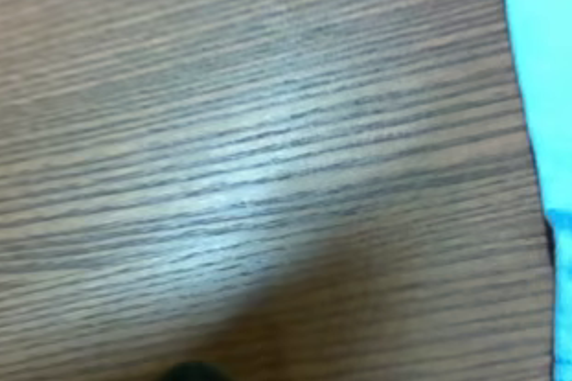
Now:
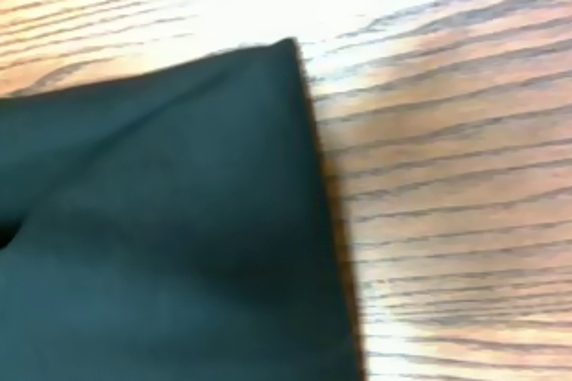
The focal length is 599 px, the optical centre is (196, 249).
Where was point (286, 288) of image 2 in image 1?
out of view
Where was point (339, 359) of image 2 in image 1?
out of view
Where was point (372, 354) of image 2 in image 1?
out of view
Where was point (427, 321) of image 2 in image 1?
out of view
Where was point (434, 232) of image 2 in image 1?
out of view
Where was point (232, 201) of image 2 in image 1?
out of view
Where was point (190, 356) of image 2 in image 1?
out of view
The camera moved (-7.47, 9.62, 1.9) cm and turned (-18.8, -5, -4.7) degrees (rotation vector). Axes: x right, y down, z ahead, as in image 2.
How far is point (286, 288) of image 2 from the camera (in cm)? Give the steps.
In image 1: out of view, so can't triangulate
Depth by eye: about 23.6 cm
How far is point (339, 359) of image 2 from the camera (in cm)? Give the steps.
In image 1: out of view, so can't triangulate
Depth by eye: about 24.9 cm
